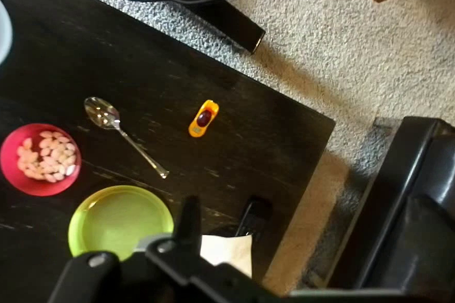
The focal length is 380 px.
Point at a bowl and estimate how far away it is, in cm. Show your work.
Pixel: (10, 162)
Opposite edges: (40, 123), (40, 196)
Size in pixels = 196 − 123 = 73 px
Physical size ≈ 12.9 cm
Distance = focal length × physical size ÷ size in pixels = 380 × 12.9 ÷ 73 = 67.2 cm
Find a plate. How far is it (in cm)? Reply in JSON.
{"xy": [121, 218], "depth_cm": 72.9}
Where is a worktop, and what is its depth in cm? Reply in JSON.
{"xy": [262, 148], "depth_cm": 76.1}
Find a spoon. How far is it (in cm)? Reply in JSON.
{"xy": [114, 124], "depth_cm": 67.2}
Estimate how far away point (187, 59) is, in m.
0.697
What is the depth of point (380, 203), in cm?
105.2
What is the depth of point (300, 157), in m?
0.781
